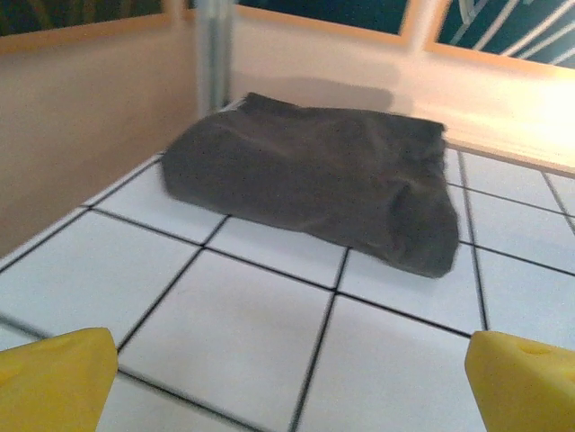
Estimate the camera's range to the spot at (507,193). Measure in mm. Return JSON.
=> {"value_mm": 378}
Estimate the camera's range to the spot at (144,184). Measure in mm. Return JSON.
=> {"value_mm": 312}
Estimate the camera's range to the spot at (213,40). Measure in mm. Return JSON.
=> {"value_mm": 465}
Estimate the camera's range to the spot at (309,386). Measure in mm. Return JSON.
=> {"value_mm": 185}
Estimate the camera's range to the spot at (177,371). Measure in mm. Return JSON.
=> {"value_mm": 183}
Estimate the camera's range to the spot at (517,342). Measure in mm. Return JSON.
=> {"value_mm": 82}
